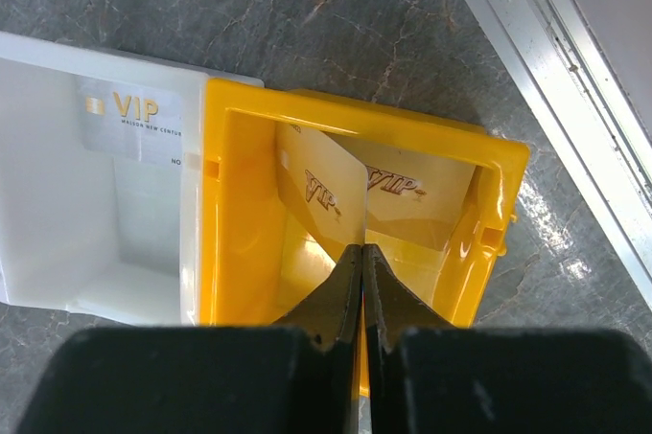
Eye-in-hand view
[request] is the tan VIP card at pixel (322,174) right of your jaws?
Options: Yes | No
[reply] No
[request] Would the gripper miss the yellow bin at pixel (254,241) by more than 3 cm if it went straight ahead?
Options: No | Yes
[reply] Yes
[request] If the robot picked up the tan VIP card at pixel (322,174) and carried it over to the yellow bin at pixel (254,241), would it move up or down in the image?
Options: down | up
[reply] down
